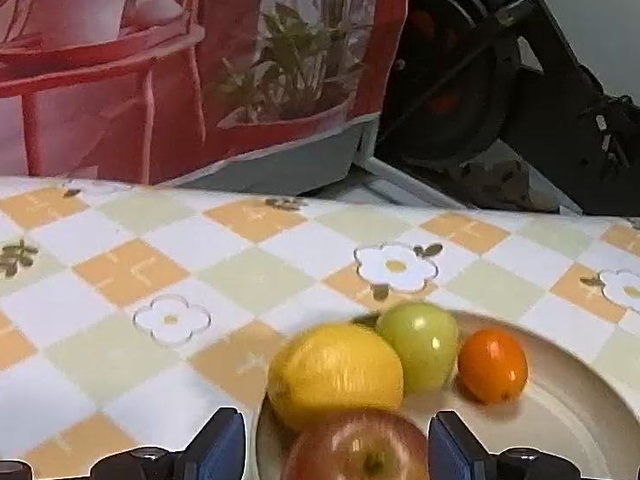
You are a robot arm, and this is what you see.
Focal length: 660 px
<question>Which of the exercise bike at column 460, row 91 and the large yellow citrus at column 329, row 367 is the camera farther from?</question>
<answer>the exercise bike</answer>
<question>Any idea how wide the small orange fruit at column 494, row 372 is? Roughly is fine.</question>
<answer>37 mm</answer>
